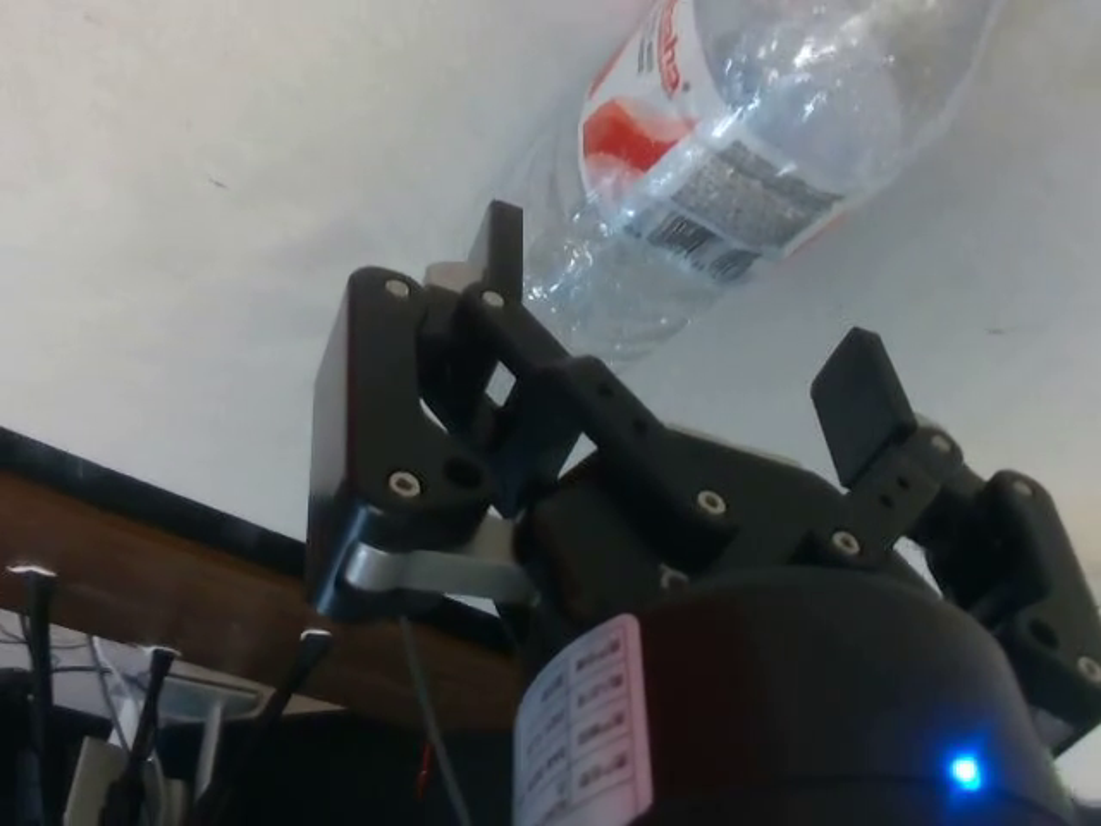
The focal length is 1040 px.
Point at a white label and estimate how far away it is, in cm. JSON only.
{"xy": [671, 162], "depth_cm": 23.9}
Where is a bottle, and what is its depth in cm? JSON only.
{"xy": [744, 121], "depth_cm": 22.4}
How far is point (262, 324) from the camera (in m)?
0.438
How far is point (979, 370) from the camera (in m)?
0.407
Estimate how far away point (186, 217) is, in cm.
37.7
